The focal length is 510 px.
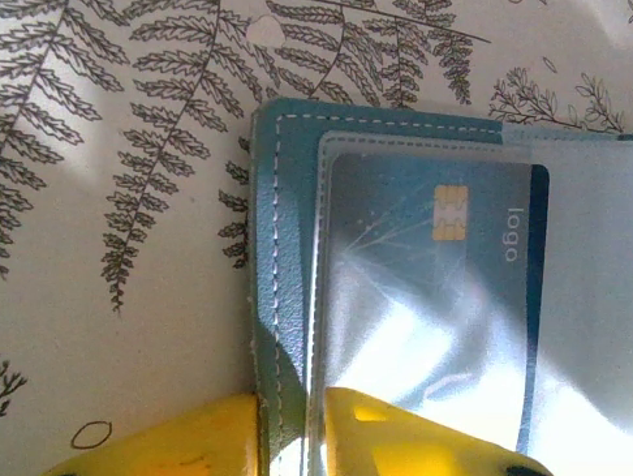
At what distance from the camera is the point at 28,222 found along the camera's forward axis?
0.07m

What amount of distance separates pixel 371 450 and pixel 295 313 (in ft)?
0.09

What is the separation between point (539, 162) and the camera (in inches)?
4.49

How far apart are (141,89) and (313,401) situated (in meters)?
0.06

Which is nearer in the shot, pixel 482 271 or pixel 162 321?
pixel 162 321

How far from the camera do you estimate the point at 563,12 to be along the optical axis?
0.13 m

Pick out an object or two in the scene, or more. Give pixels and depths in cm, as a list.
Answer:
- teal-blue credit card [434, 256]: 10.2 cm

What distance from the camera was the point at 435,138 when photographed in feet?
0.33

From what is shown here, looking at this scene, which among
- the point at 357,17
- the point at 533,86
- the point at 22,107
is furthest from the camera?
the point at 533,86

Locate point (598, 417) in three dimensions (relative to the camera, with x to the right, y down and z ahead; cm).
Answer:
(7.2, 4.6, 13.5)

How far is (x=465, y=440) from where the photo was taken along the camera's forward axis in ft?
0.24

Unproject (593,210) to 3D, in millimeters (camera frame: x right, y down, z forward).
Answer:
(66, -7, 126)

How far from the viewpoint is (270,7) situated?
91mm

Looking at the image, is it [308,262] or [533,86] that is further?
[533,86]

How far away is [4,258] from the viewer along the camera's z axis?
0.237 feet

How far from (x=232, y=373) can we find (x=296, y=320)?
0.02m

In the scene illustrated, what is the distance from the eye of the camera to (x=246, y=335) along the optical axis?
0.09 meters
